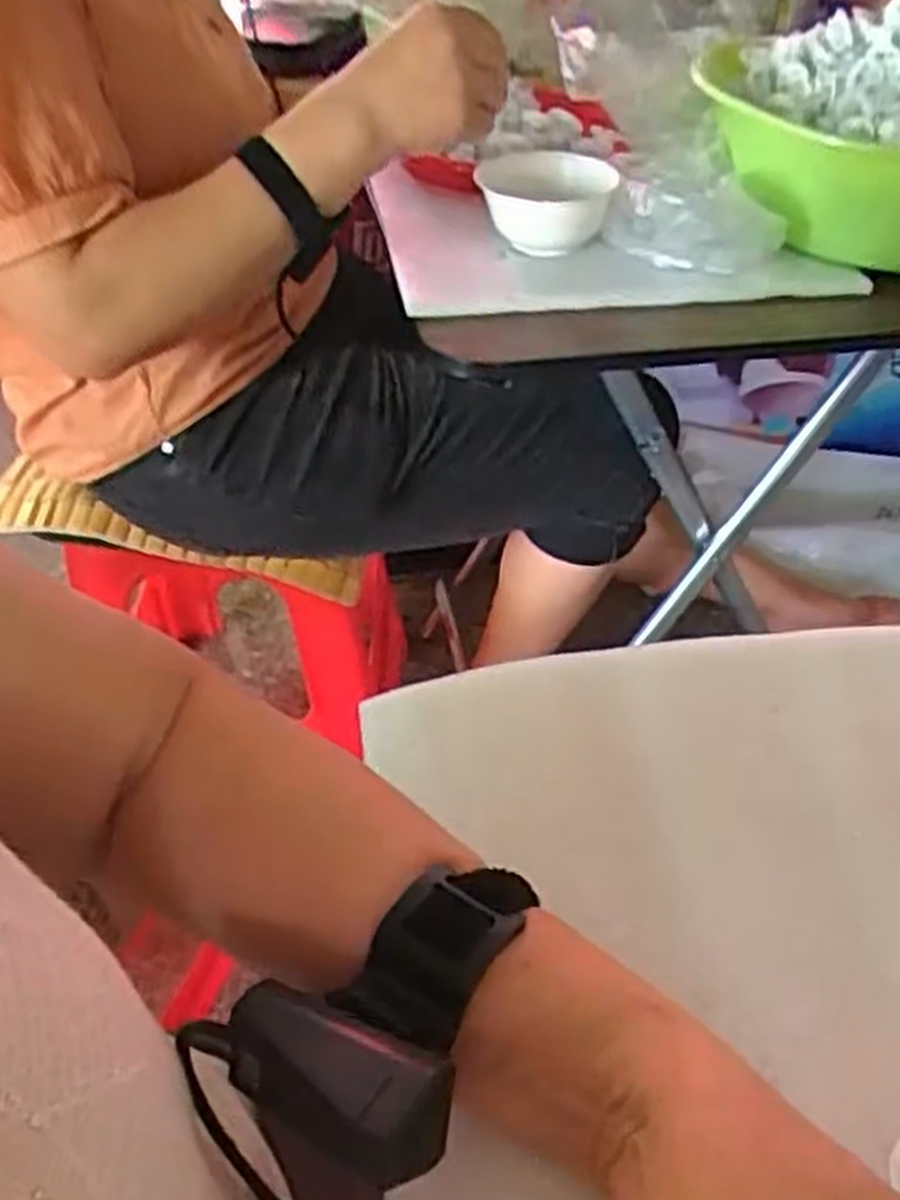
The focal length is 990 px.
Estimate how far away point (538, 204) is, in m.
0.762
